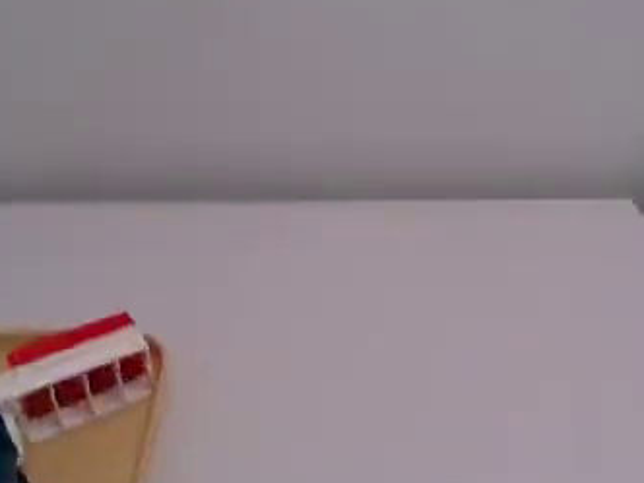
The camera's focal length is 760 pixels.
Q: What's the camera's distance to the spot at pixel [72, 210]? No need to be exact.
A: By my estimate, the spot at pixel [72, 210] is 58cm from the camera.
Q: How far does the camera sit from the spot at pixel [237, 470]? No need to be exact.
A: The camera sees the spot at pixel [237, 470] at a depth of 37cm.
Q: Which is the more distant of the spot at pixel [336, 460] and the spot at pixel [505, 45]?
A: Between the spot at pixel [336, 460] and the spot at pixel [505, 45], the more distant from the lens is the spot at pixel [505, 45].
